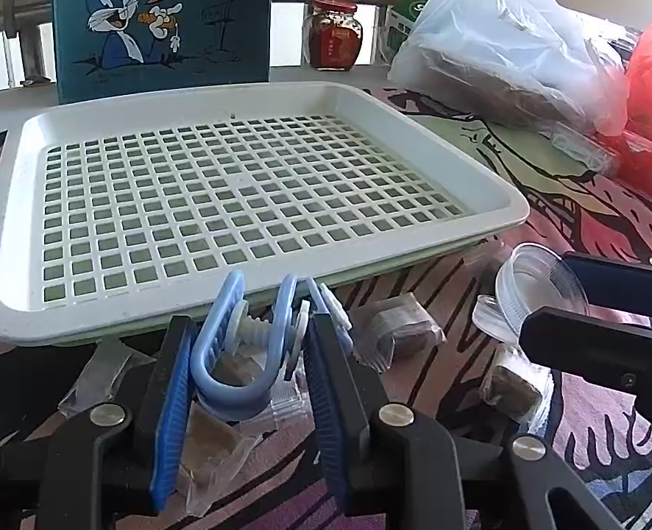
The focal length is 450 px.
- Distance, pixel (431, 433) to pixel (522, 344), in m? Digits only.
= 0.065
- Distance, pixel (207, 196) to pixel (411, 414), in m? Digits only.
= 0.222
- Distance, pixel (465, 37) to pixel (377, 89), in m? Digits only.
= 0.140
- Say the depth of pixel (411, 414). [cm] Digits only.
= 8.3
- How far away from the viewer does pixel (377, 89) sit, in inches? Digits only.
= 19.9
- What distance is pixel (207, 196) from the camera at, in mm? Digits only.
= 272
